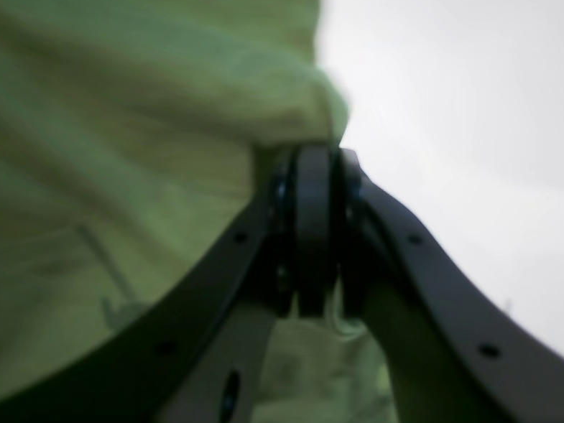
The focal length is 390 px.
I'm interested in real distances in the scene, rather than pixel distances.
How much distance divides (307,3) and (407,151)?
0.074m

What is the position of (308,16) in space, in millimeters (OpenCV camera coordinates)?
(11, -79, 157)

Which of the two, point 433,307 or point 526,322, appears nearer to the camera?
point 433,307

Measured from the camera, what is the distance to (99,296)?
17.3 centimetres

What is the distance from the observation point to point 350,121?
17.0 centimetres

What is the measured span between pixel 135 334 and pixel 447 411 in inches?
1.95

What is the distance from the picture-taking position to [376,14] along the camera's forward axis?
161 mm

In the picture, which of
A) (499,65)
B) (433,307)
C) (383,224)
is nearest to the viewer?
(433,307)

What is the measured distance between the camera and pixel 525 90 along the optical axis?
0.163 meters

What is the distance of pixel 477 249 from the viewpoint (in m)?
0.178

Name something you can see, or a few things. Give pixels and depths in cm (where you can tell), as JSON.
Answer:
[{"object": "t-shirt", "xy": [81, 129]}, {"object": "table", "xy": [547, 129], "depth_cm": 16.5}]

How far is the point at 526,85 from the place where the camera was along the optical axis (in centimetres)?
16.2

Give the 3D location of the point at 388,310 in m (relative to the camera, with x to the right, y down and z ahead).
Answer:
(0.022, 0.021, 0.080)

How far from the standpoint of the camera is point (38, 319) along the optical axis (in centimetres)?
17.8

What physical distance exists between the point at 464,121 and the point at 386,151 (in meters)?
0.037

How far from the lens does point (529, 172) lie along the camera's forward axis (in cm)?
17.0

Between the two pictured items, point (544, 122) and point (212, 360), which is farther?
point (544, 122)

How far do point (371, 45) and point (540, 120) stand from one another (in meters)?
0.083
